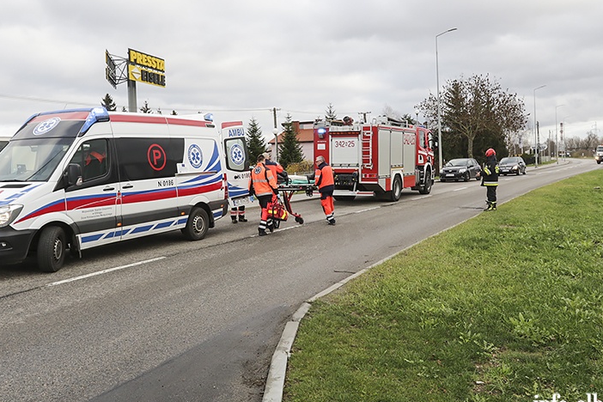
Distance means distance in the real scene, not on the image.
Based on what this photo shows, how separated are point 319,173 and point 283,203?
1.30 metres

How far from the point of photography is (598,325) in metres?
4.86

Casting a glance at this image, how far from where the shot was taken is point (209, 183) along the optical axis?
11.4 meters

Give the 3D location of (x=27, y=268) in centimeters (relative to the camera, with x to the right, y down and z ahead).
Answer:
(-448, 110, 816)

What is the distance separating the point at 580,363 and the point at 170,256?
272 inches

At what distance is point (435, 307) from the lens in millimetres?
5387

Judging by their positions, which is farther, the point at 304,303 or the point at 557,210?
the point at 557,210

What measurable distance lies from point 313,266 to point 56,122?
16.8 ft

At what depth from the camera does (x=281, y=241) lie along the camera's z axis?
1084cm

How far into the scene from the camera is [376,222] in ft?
44.8

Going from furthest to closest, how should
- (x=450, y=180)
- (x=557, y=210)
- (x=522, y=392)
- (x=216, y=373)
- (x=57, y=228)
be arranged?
(x=450, y=180), (x=557, y=210), (x=57, y=228), (x=216, y=373), (x=522, y=392)

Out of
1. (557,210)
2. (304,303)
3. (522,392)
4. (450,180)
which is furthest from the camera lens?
(450,180)

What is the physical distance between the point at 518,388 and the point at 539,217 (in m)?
9.41

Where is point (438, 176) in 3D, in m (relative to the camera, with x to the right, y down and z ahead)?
(11.27, -2.04, 42.10)

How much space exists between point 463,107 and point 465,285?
47.1 metres

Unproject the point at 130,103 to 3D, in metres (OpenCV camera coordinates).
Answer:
(-10.42, -5.96, 30.36)

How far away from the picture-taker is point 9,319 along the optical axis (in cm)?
562

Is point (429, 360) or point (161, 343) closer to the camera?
point (429, 360)

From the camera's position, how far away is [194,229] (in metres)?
11.0

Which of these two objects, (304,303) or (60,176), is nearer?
(304,303)

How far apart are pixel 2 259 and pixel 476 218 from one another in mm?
10299

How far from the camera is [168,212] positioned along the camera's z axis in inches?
402

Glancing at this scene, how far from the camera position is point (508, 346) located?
4.43 m
